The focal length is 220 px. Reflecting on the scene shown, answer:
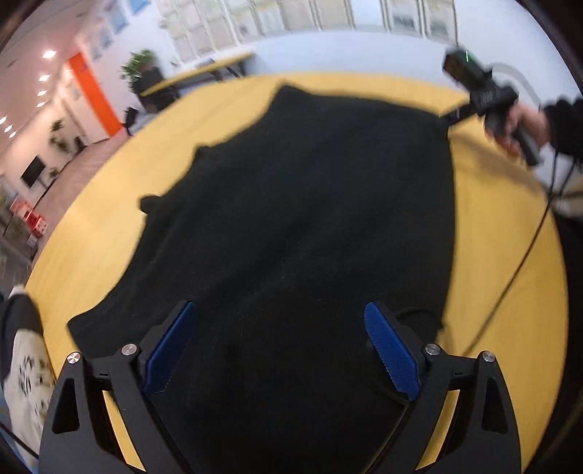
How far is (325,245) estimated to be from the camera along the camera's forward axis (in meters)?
0.189

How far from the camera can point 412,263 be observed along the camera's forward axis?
0.165m

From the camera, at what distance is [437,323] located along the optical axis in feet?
0.448

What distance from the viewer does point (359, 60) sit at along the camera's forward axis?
1.175m

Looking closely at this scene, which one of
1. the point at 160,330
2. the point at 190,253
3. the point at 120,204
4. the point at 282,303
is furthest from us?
the point at 120,204

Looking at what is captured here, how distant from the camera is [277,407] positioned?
12.7 cm

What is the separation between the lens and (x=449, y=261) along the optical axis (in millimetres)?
161

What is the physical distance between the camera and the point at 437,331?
13.4cm

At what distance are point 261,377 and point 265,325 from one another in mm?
41

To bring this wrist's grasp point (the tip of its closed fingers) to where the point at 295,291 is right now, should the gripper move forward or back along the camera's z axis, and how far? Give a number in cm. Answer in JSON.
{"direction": "forward", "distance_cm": 4.2}

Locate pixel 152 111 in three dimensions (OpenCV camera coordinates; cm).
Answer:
(-158.0, -160.1, 207.8)

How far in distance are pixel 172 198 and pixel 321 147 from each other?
194mm

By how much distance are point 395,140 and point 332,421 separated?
30.1 centimetres

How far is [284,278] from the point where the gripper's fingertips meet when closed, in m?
0.052

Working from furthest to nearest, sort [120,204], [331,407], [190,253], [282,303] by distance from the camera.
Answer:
1. [120,204]
2. [190,253]
3. [282,303]
4. [331,407]

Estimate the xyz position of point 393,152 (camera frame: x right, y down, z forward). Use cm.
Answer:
(13.2, -10.6, 22.8)

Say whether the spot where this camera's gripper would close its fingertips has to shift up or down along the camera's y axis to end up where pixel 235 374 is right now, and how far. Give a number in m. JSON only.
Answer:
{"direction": "down", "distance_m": 0.063}

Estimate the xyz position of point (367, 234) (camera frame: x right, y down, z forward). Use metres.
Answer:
(0.074, -0.007, 0.187)

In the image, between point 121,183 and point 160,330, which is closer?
point 160,330

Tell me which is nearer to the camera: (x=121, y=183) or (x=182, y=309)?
(x=182, y=309)

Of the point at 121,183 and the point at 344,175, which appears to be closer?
the point at 344,175

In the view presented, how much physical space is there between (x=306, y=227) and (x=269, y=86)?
0.560 m

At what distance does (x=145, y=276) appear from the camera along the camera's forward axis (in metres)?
0.213

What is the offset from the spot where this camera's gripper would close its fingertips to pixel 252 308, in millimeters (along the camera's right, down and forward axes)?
(-23, 17, 43)

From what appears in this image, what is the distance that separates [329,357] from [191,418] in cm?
11.9

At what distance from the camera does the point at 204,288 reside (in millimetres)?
191

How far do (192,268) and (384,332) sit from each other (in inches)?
7.05
